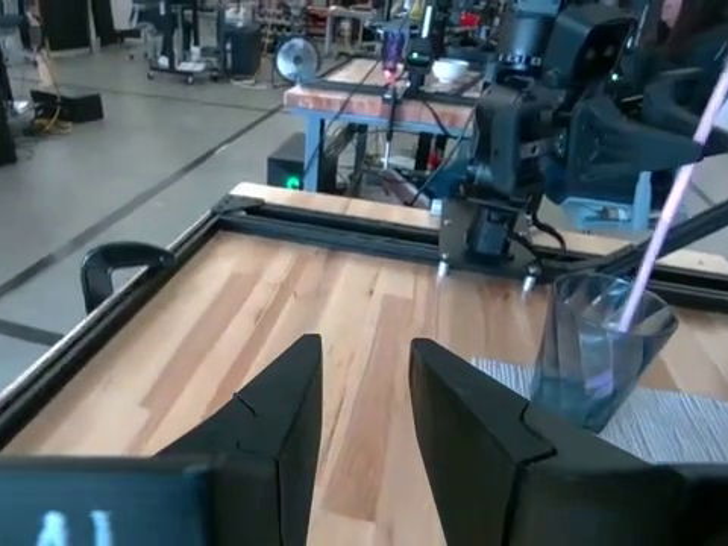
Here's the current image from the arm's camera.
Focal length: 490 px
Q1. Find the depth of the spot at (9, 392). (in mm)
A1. The camera is 367 mm from the spot at (9, 392).

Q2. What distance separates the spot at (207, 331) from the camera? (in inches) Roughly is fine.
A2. Approximately 19 in.

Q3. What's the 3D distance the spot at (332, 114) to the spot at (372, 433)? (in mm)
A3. roughly 1404 mm

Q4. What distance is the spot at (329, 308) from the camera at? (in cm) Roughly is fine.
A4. Close to 55 cm.

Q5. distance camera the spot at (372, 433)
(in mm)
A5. Its depth is about 399 mm.

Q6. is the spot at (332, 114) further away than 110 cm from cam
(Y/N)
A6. Y

